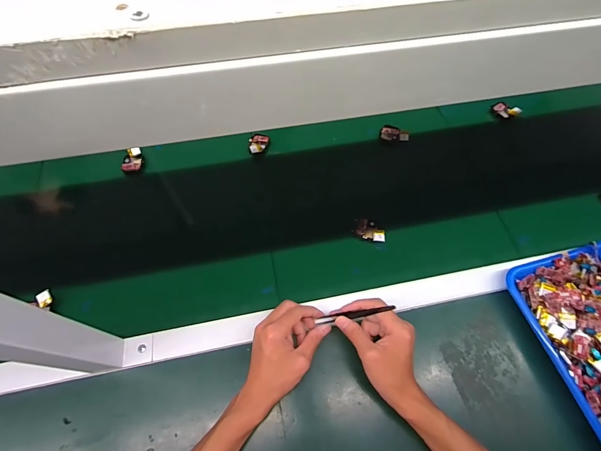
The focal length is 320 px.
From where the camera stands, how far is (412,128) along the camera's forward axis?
67.0cm

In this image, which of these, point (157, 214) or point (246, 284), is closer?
point (246, 284)

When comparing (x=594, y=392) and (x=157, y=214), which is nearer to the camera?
(x=594, y=392)

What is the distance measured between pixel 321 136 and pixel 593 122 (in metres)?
0.99

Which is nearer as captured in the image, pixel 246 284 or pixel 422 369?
pixel 422 369

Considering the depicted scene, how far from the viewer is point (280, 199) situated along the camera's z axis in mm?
682

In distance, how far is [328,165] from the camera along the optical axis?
2.202 feet

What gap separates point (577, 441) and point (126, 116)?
0.59 m

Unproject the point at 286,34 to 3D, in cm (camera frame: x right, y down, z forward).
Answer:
(-0.6, -8.1, 13.6)

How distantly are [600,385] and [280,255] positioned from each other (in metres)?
0.47

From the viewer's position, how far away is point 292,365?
0.40m

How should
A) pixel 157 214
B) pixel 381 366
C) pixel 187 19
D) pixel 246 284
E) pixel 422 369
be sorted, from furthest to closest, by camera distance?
pixel 157 214, pixel 246 284, pixel 422 369, pixel 381 366, pixel 187 19

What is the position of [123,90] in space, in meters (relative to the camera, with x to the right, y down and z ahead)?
(-0.077, -0.058, 0.139)

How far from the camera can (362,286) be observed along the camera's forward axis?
0.51 m

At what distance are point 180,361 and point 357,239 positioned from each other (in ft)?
1.07

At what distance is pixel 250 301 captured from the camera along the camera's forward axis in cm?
50.4

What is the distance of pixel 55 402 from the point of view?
422mm

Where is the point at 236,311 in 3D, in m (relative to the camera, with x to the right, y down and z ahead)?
(-0.098, 0.132, 0.499)

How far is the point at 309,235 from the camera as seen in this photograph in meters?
0.71

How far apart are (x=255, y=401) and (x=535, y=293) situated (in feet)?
1.39

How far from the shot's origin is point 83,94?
139 millimetres

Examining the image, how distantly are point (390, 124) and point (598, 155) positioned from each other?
90.5cm

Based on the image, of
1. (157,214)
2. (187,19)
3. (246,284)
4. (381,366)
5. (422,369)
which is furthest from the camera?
(157,214)
